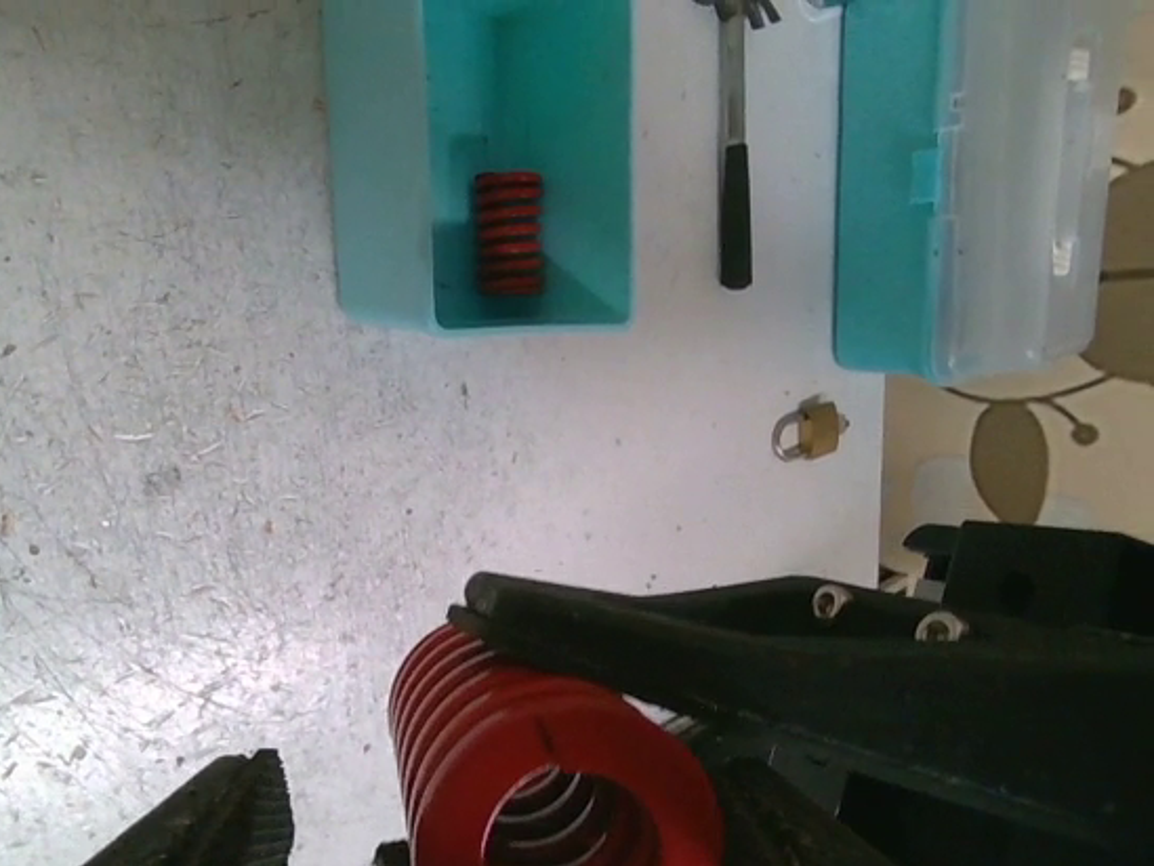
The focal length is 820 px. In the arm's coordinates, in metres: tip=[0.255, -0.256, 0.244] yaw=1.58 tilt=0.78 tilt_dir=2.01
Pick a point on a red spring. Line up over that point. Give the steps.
Red spring: at (507, 198)
Going straight down, the gripper lands at: (31, 541)
Offset right in the image ≈ 0.188 m
Offset up in the image ≈ 0.129 m
Image right, in the arm's axes = (cos(yaw), sin(yaw)) = (cos(1.58), sin(1.58)) = (-0.009, 1.000)
Image up, in the arm's axes = (-sin(yaw), cos(yaw)) = (-1.000, -0.009)
Move = offset right × image right + offset up × image up = 0.188 × (-0.009, 1.000) + 0.129 × (-1.000, -0.009) = (-0.131, 0.187) m
New position = tip + move = (0.255, -0.256) + (-0.131, 0.187) = (0.124, -0.069) m
Distance to move = √((-0.131)² + 0.187²) = 0.228 m
Lined up before moving (within 0.02 m)? 0.228 ≥ 0.02, so no
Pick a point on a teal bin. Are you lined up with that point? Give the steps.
Teal bin: at (450, 93)
Going straight down, the gripper lands at: (31, 541)
Offset right in the image ≈ 0.176 m
Offset up in the image ≈ 0.175 m
Image right, in the arm's axes = (cos(yaw), sin(yaw)) = (cos(1.58), sin(1.58)) = (-0.009, 1.000)
Image up, in the arm's axes = (-sin(yaw), cos(yaw)) = (-1.000, -0.009)
Move = offset right × image right + offset up × image up = 0.176 × (-0.009, 1.000) + 0.175 × (-1.000, -0.009) = (-0.177, 0.174) m
New position = tip + move = (0.255, -0.256) + (-0.177, 0.174) = (0.078, -0.082) m
Distance to move = √((-0.177)² + 0.174²) = 0.248 m
Lined up (within 0.02 m)? 0.248 ≥ 0.02, so no
